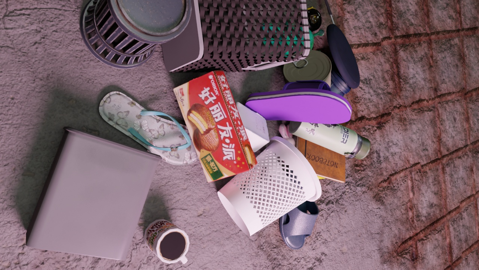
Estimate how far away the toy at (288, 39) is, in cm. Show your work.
Edges: (261, 28), (313, 40)
Real size across the view ≈ 15.0 cm
Apparent size = √((313 - 261)² + (40 - 28)²) = 53 px
Focal length ≈ 340 px
Distance from the camera = focal length × real size / apparent size = 340 × 15.0 / 53 = 96.2 cm
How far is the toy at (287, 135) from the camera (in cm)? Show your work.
Edges: (281, 122), (295, 145)
Real size across the view ≈ 7.7 cm
Apparent size = √((295 - 281)² + (145 - 122)²) = 27 px
Distance from the camera = focal length × real size / apparent size = 340 × 7.7 / 27 = 97.0 cm
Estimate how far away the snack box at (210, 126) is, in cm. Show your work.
Edges: (197, 77), (233, 175)
Real size across the view ≈ 24.1 cm
Apparent size = √((233 - 197)² + (175 - 77)²) = 104 px
Distance from the camera = focal length × real size / apparent size = 340 × 24.1 / 104 = 78.8 cm
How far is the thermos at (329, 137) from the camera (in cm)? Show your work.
Edges: (290, 121), (368, 153)
Real size across the view ≈ 23.4 cm
Apparent size = √((368 - 290)² + (153 - 121)²) = 84 px
Distance from the camera = focal length × real size / apparent size = 340 × 23.4 / 84 = 94.7 cm
